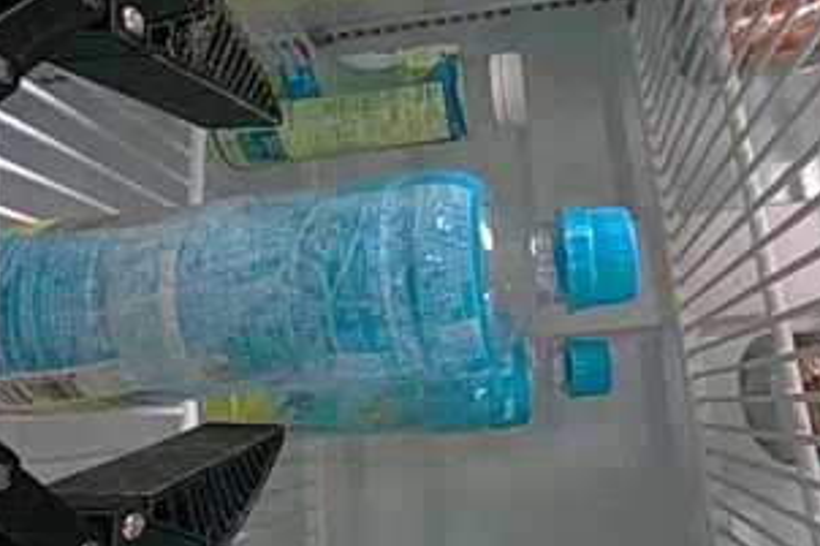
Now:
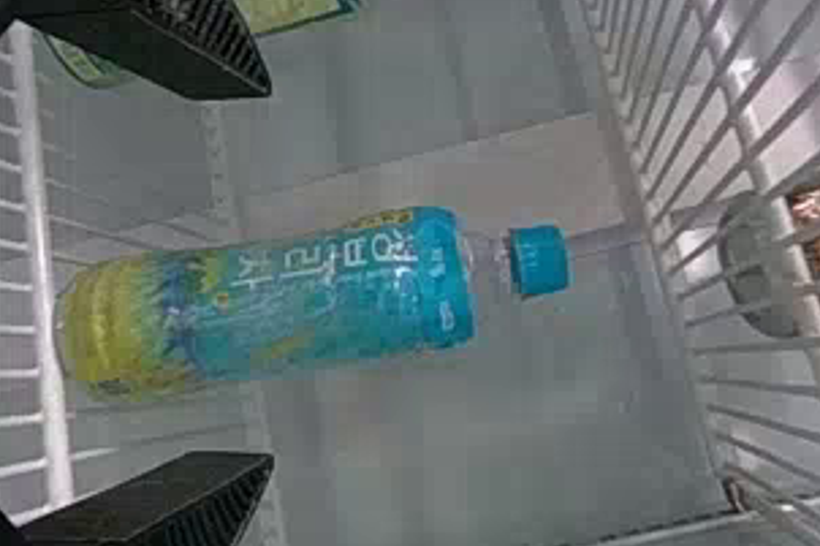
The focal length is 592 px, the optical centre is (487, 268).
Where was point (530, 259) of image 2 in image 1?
[583, 369]
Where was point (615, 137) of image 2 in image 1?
[658, 248]
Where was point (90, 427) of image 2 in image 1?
hidden
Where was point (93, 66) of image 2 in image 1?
[242, 155]
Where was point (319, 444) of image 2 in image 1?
[362, 482]
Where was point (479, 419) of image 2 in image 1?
[507, 481]
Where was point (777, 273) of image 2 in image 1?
[786, 416]
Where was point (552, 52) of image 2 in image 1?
[612, 163]
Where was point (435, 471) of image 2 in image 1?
[463, 522]
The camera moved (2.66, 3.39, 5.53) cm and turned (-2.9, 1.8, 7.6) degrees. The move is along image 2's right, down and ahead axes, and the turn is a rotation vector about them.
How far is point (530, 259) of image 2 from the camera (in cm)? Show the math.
In image 1: (583, 369)
Lens distortion: small
With the camera's turn undone = (583, 369) rotated by (2.9, -1.8, -7.6) degrees = (574, 326)
Shift in y = 326 - 259 = 67 px
Pixels from centre = 326 - 268 = 58 px
Depth = (focal length * move down - pixels from centre * move ahead) / shift = (592 * 3.39 - 58 * 5.53) / 67 = (2006.88 - 320.74) / 67 = 1686.14 / 67 = 25.2 cm
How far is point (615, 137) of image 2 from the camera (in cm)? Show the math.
In image 1: (658, 248)
Lens distortion: small
With the camera's turn undone = (658, 248) rotated by (2.9, -1.8, -7.6) degrees = (633, 197)
Shift in y = 197 - 137 = 60 px
Pixels from centre = 197 - 268 = -71 px
Depth = (focal length * move down - pixels from centre * move ahead) / shift = (592 * 3.39 - (-71) * 5.53) / 60 = (2006.88 - (-392.63)) / 60 = 2399.51 / 60 = 40.0 cm
